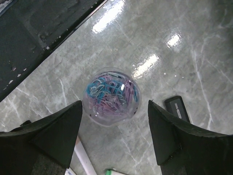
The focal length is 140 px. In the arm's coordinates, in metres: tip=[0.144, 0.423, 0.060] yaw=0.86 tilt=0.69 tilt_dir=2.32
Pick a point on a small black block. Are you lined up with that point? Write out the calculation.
Small black block: at (177, 108)
Going straight down, the gripper lands at: (114, 104)
Error right in the picture ≈ 0.088 m
Error up in the picture ≈ -0.021 m
Picture right, in the arm's axes = (cos(yaw), sin(yaw)) = (cos(0.86), sin(0.86)) = (0.652, 0.758)
Picture up, in the arm's axes = (-sin(yaw), cos(yaw)) = (-0.758, 0.652)
Move = error right × picture right + error up × picture up = 0.088 × (0.652, 0.758) + (-0.021) × (-0.758, 0.652) = (0.073, 0.053) m
Target = tip + move = (0.144, 0.423) + (0.073, 0.053) = (0.217, 0.476) m
Length of the move = √(0.073² + 0.053²) = 0.090 m
Lined up (within 0.02 m)? 0.090 ≥ 0.02, so no
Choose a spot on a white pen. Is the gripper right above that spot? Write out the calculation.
White pen: at (84, 160)
Going straight down, the gripper lands at: (114, 104)
Error right in the picture ≈ -0.042 m
Error up in the picture ≈ -0.097 m
Picture right, in the arm's axes = (cos(yaw), sin(yaw)) = (cos(0.86), sin(0.86)) = (0.652, 0.758)
Picture up, in the arm's axes = (-sin(yaw), cos(yaw)) = (-0.758, 0.652)
Move = error right × picture right + error up × picture up = -0.042 × (0.652, 0.758) + (-0.097) × (-0.758, 0.652) = (0.046, -0.095) m
Target = tip + move = (0.144, 0.423) + (0.046, -0.095) = (0.190, 0.328) m
Length of the move = √(0.046² + (-0.095)²) = 0.106 m
Lined up (within 0.02 m)? 0.106 ≥ 0.02, so no
